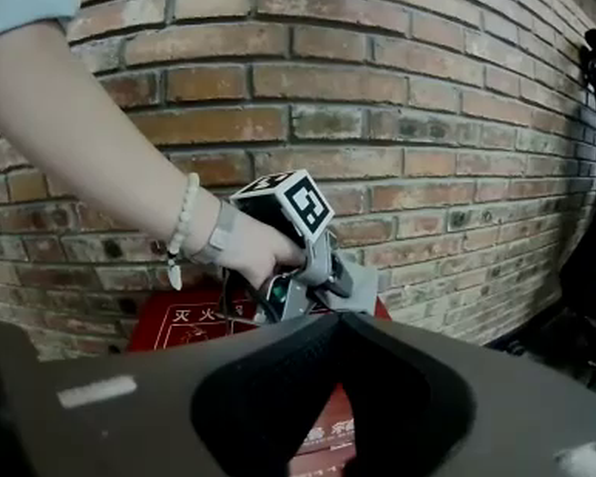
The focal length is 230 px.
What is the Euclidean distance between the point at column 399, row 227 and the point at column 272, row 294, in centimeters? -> 28.0 cm
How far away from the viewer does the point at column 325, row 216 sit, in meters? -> 0.257 m
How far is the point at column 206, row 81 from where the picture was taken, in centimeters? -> 27.4 cm
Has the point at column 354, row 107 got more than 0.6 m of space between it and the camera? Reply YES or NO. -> NO
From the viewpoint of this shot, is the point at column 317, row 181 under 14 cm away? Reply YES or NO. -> NO
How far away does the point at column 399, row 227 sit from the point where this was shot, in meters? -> 0.402 m
